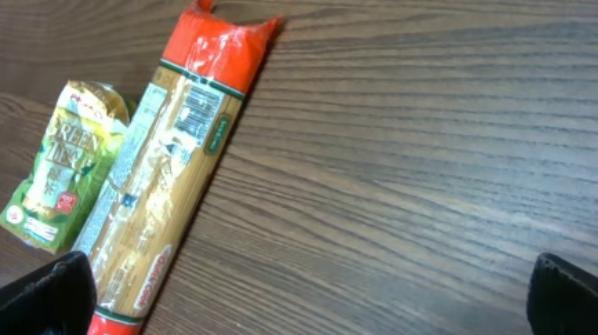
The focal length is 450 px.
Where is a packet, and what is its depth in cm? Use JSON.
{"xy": [44, 212], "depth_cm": 34.3}
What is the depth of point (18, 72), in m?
0.49
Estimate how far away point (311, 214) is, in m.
0.30
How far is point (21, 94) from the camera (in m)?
0.48
